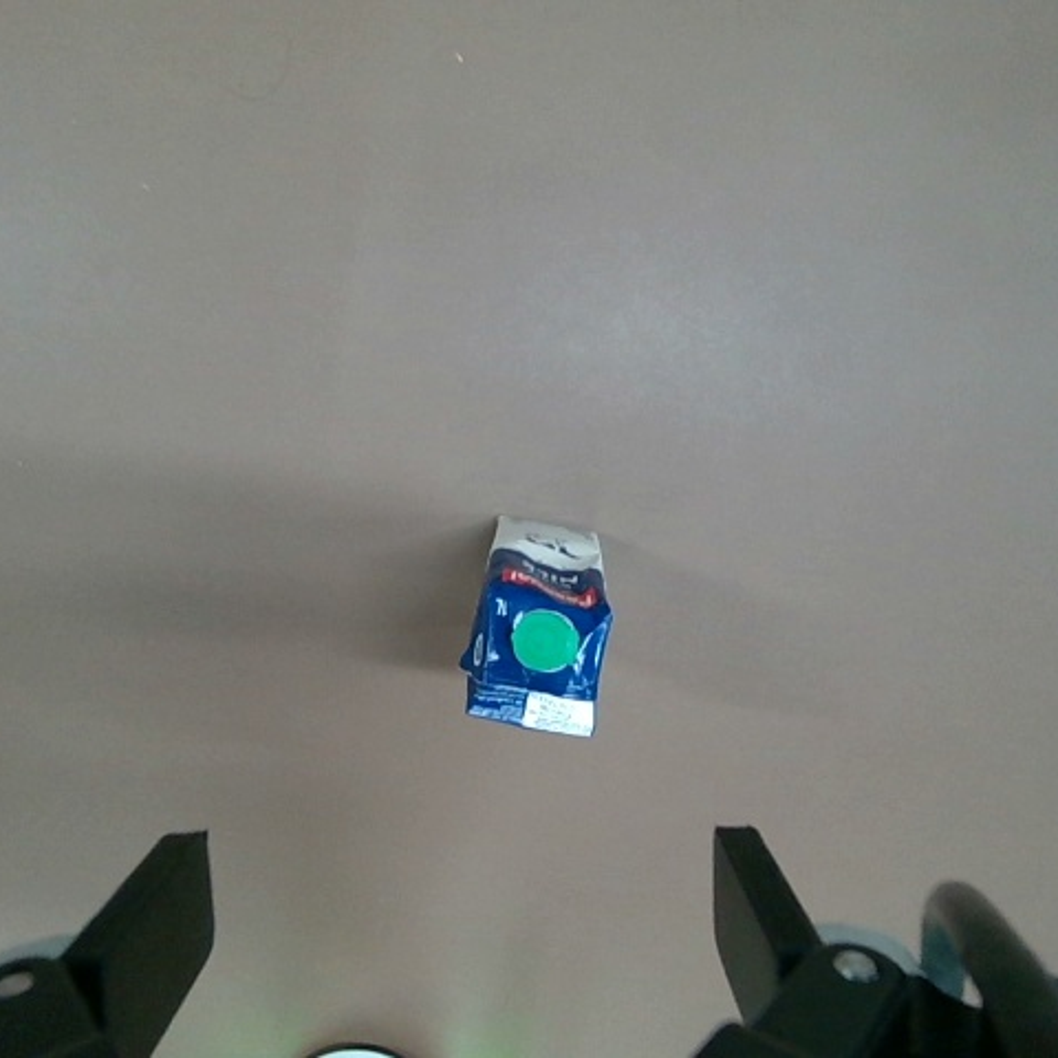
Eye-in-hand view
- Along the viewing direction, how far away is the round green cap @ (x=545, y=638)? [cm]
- 44.2 cm.
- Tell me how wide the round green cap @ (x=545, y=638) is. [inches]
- 1.3 in.
